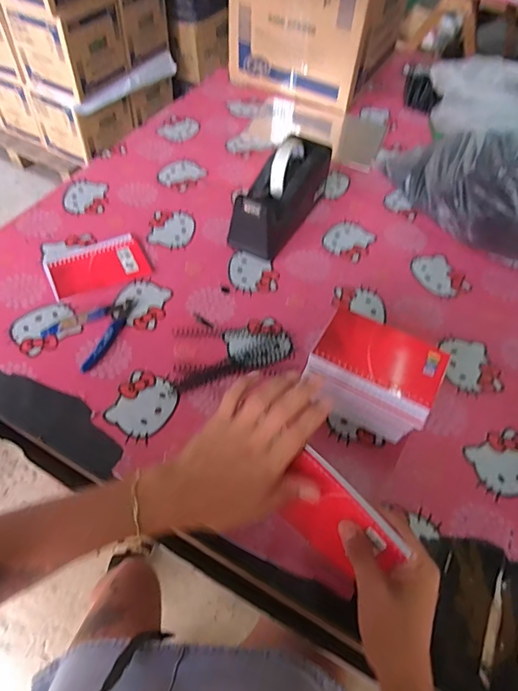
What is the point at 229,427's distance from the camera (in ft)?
1.287

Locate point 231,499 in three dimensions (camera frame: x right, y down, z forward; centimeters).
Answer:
(-2.3, 12.9, 37.6)

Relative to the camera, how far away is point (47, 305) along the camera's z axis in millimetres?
609

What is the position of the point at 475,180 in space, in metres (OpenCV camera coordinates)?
(0.302, -0.229, 0.628)

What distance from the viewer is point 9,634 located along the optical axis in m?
1.133

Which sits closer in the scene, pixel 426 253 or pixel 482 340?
pixel 482 340

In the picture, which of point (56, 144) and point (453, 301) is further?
point (56, 144)

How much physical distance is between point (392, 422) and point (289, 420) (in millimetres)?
161

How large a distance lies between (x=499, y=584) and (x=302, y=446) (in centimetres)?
24.5

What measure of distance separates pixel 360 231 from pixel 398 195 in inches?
4.73

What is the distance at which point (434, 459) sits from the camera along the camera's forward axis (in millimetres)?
503

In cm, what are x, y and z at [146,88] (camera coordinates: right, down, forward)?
(-55.8, -127.6, 222.4)

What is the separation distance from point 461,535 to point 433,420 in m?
0.127

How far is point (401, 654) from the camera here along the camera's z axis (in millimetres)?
331

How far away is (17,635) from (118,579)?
25.49 inches

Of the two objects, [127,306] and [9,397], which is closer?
[9,397]

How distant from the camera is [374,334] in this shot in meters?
0.492

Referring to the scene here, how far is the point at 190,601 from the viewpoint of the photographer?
3.984ft

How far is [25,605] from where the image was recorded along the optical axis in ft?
3.821

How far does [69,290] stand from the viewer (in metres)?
0.616

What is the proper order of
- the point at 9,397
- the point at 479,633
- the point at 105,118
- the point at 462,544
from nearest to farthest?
the point at 479,633, the point at 462,544, the point at 9,397, the point at 105,118

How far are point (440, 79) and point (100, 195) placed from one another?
1.910 ft

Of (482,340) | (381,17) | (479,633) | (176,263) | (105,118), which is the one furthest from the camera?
(105,118)
